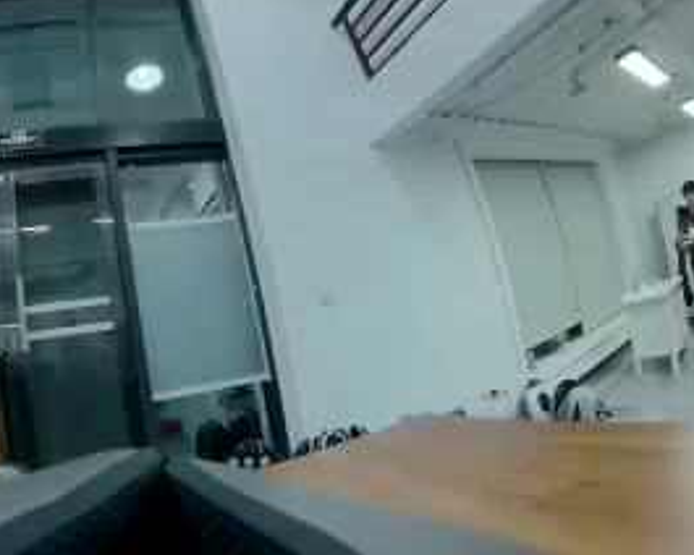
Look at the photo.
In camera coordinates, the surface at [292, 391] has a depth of 2.56 m.
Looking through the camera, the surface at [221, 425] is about 2.56 m away.
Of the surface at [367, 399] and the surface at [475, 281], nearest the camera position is the surface at [367, 399].
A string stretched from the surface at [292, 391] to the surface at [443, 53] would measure 2.46 m.
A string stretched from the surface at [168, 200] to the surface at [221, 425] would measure 1.65 m.
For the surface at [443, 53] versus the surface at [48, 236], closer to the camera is the surface at [48, 236].
